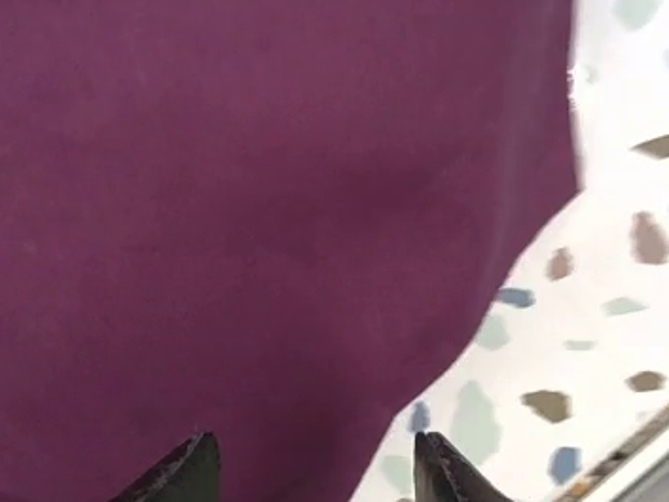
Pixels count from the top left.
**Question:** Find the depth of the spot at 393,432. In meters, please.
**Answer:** 0.25 m

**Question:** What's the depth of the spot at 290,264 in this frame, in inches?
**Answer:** 7 in

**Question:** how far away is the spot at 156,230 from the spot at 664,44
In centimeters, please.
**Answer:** 18 cm

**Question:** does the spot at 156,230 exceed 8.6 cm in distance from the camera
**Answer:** Yep

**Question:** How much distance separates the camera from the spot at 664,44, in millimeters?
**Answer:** 245 mm

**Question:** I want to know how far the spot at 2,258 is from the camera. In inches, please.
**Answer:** 6 in

